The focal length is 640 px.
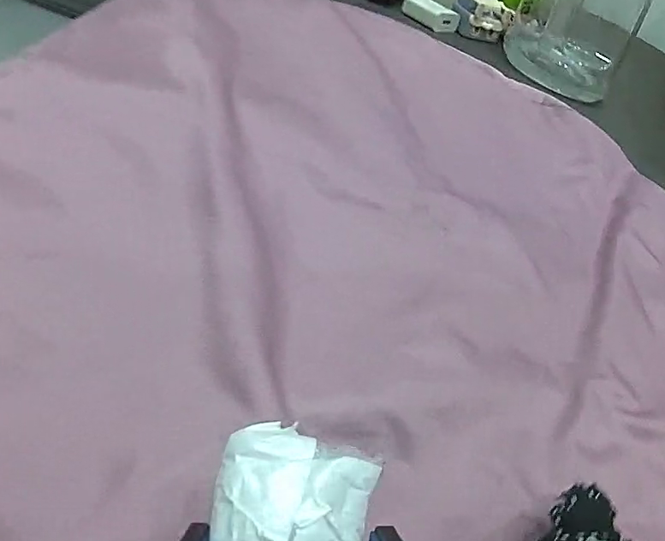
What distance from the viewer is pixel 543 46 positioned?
0.57 metres

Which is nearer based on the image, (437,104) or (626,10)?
(437,104)

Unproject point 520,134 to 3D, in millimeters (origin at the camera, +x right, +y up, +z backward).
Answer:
(128, 96, -420)

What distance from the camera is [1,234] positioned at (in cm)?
27.8

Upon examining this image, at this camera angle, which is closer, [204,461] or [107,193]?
[204,461]

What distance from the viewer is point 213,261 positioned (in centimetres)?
28.9

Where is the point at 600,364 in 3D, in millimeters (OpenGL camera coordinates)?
(141, -44, -312)

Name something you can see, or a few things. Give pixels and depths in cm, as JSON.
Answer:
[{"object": "white wad", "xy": [293, 529], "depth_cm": 12.9}, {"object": "pink sheet", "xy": [302, 229], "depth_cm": 31.6}]

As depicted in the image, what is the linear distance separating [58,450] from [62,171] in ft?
0.50

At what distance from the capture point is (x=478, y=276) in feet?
1.07

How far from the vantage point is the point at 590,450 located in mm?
275

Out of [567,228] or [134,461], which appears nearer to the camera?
[134,461]

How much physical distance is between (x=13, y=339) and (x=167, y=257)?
8.0cm

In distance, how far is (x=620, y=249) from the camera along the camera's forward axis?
0.37 meters

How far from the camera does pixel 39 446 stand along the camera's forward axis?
219mm

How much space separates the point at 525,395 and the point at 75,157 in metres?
0.26

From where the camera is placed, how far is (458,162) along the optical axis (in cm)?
38.2

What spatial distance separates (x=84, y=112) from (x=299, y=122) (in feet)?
0.41
